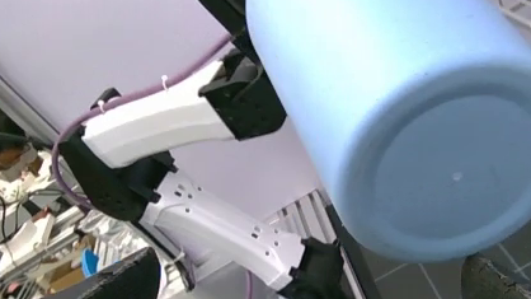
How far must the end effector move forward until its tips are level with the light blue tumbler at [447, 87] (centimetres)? 1.1
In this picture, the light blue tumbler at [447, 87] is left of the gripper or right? right
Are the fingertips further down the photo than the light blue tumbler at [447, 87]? yes
